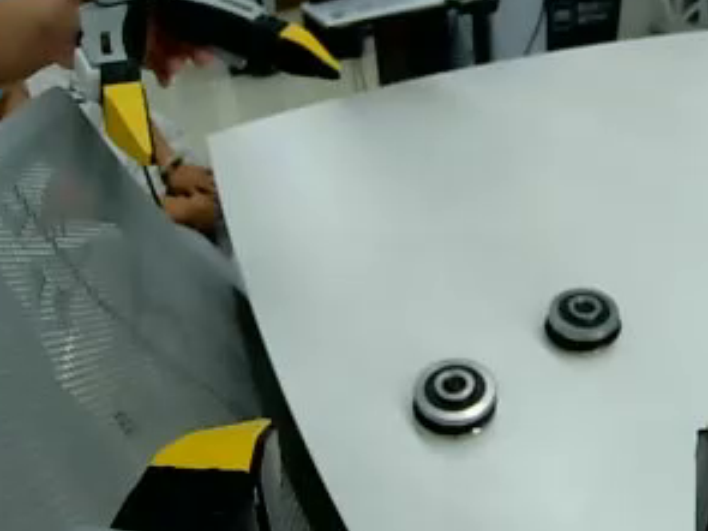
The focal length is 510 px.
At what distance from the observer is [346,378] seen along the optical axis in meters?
0.286

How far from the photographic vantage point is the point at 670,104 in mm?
527

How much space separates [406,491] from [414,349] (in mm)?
93

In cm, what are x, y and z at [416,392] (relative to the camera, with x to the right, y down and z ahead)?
(3.0, 6.6, 25.6)

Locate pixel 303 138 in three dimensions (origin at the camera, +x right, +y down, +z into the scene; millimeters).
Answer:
(-60, -141, 565)

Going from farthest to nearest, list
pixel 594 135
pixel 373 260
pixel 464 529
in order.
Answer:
pixel 594 135
pixel 373 260
pixel 464 529

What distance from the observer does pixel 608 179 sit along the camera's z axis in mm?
407

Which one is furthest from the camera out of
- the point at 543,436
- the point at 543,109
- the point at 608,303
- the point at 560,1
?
the point at 560,1

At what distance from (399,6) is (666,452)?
0.673 m

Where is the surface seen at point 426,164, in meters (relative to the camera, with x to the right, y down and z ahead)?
(0.068, -0.096, 0.475)

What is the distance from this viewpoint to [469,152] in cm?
48.2

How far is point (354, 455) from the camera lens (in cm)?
24.5

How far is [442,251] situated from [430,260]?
0.014 m

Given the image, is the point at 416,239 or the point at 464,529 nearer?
the point at 464,529

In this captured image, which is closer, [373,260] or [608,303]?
[608,303]

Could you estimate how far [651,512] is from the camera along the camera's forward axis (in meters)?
0.182

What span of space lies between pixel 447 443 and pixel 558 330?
91 mm

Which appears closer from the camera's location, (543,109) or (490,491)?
(490,491)

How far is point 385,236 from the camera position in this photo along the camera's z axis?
1.278ft

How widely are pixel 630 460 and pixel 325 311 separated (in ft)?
0.668

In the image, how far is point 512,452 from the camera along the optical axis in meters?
0.228

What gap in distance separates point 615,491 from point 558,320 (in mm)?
108

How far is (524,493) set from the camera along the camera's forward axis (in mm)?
210
